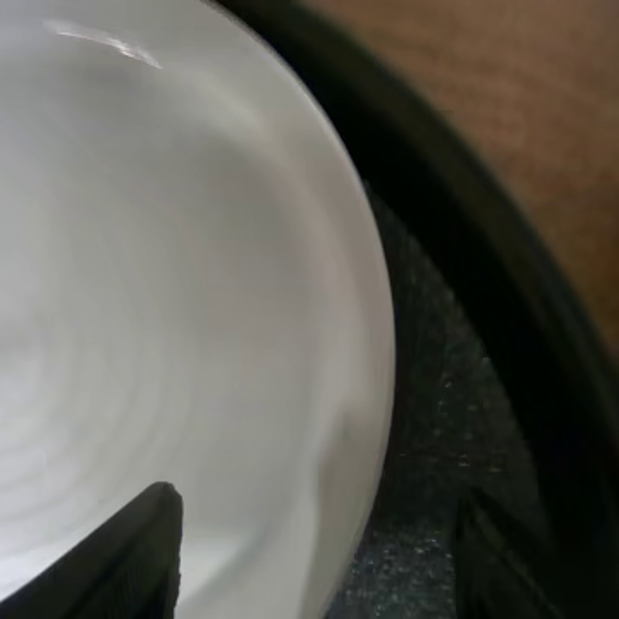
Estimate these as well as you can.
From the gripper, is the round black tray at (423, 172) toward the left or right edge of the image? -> Right.
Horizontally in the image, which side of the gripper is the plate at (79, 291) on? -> Left.
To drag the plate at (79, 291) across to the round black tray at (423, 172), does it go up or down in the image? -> Up.
